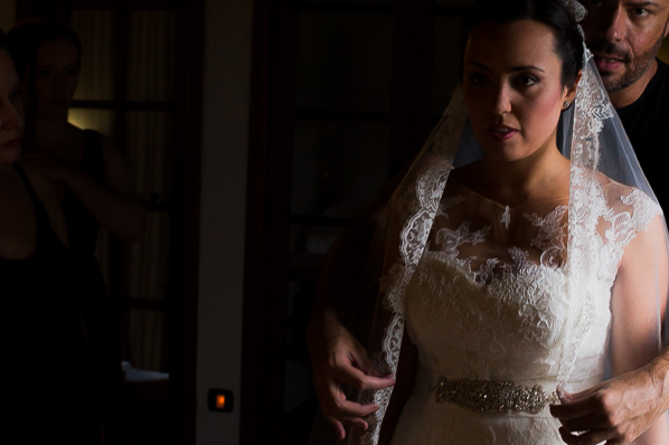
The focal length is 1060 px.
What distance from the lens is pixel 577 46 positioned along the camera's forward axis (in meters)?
1.66

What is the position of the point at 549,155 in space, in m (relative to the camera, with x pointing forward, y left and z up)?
(1.74, -0.35, 0.11)

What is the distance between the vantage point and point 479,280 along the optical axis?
1697mm

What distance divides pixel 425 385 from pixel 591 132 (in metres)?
0.50

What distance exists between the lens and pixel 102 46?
4451 mm

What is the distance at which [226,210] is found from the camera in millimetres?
4225

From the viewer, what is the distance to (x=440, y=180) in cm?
180

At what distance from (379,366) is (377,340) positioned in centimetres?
4

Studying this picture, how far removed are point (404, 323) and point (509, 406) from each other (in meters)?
0.23

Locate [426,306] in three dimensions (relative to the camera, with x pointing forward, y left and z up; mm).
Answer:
(1724, -150, -137)

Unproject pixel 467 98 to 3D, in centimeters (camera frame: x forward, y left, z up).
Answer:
(167, -21, 19)

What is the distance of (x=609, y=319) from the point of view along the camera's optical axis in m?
1.67

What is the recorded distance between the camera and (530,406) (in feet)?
5.49

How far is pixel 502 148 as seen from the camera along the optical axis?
1.68 metres

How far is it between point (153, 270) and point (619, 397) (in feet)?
11.0

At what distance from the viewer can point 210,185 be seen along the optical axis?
423 cm

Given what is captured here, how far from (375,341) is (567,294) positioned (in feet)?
1.13

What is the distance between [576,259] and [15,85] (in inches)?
41.3
